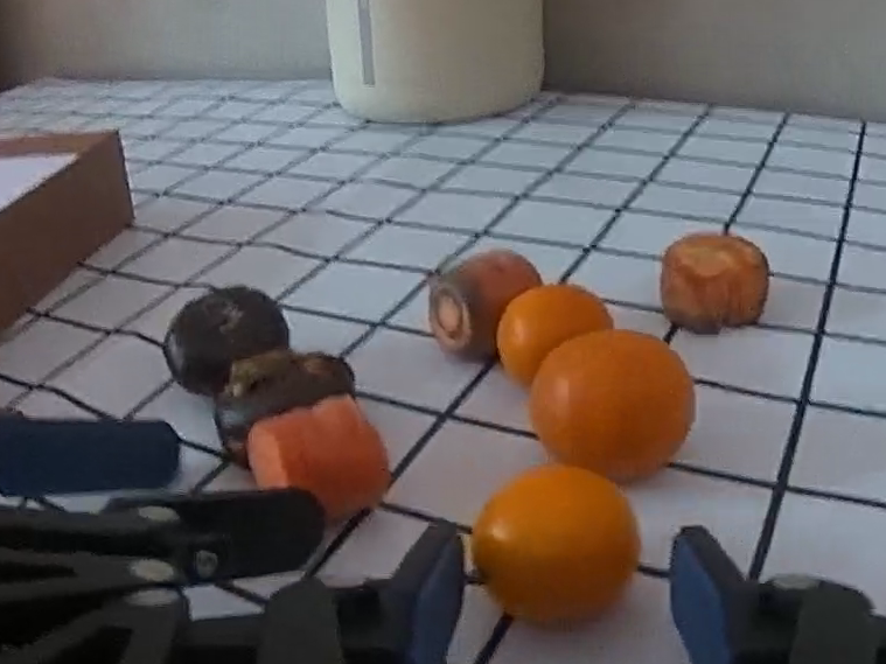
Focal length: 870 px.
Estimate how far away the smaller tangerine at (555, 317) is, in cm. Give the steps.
True size ~ 3.1 cm
Edge pixels: (499, 356), (592, 293)
Size in pixels = sqrt((592 - 499)**2 + (356 - 293)**2) = 112 px
Distance from the camera = focal length * true size / size in pixels = 870 * 3.1 / 112 = 24.1 cm
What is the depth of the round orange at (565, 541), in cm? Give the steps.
True size ~ 2.9 cm
Edge pixels: (488, 586), (628, 505)
Size in pixels = sqrt((628 - 488)**2 + (586 - 505)**2) = 162 px
Distance from the camera = focal length * true size / size in pixels = 870 * 2.9 / 162 = 15.6 cm
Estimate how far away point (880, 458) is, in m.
0.222
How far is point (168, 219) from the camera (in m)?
0.383
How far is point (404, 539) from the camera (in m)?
0.200
